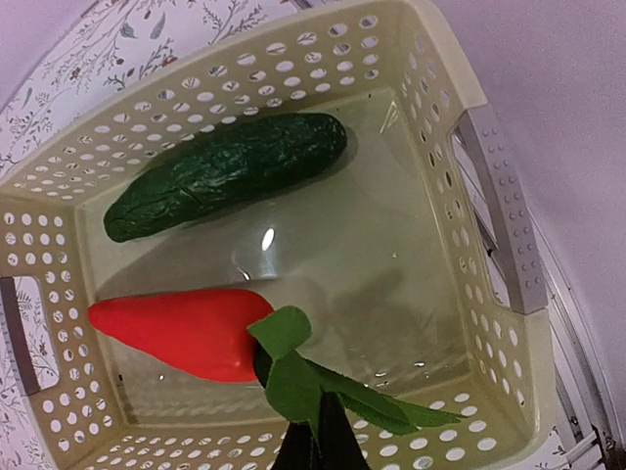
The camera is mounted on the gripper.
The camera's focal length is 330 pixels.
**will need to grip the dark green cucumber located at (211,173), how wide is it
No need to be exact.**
4 cm

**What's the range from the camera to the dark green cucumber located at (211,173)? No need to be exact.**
17 cm

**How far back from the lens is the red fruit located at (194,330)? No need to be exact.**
16 cm

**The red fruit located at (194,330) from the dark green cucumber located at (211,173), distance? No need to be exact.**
8 cm

